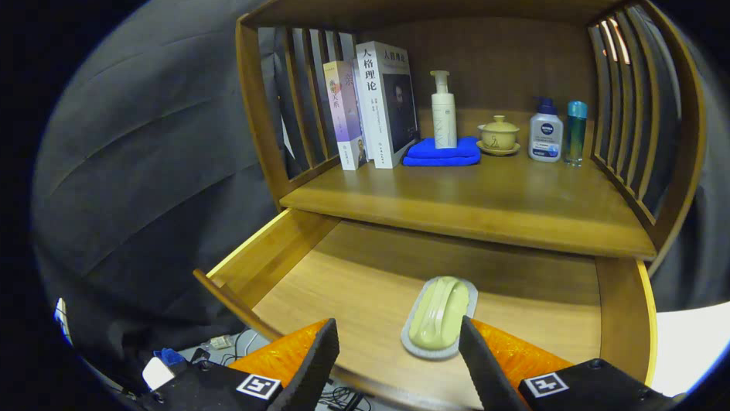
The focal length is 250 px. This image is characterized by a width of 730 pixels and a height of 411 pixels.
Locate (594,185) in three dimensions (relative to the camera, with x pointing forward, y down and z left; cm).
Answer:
(26.7, -4.5, -34.2)

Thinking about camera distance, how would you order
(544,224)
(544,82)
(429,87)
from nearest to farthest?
(544,224), (544,82), (429,87)

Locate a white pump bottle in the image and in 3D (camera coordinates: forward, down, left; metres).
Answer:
(442, 111), at (0.420, -0.200, -0.135)

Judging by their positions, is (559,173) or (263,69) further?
(263,69)

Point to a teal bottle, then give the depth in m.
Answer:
(575, 132), 0.312 m

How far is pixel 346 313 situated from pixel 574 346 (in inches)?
11.75

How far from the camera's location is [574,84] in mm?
318

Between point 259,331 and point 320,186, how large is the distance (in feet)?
0.934

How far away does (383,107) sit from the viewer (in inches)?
15.18

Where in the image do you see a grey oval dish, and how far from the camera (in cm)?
(414, 337), 22.7 cm

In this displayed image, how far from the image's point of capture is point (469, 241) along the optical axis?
386mm

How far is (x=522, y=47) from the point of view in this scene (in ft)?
1.113

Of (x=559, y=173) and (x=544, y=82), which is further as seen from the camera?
(x=544, y=82)

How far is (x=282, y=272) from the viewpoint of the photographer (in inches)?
15.46

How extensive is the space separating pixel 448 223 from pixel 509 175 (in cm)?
17.5

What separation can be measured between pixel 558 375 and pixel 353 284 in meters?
0.325

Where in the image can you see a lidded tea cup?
(498, 135)

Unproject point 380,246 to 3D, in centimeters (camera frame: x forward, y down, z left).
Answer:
(42.3, 7.9, -2.5)

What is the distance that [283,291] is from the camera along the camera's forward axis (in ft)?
1.195

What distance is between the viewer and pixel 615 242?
160mm

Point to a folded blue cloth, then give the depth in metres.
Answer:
(441, 152), 0.410 metres

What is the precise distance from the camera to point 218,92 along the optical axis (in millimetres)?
752

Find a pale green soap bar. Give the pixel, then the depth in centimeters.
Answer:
(439, 311), 24.0 centimeters
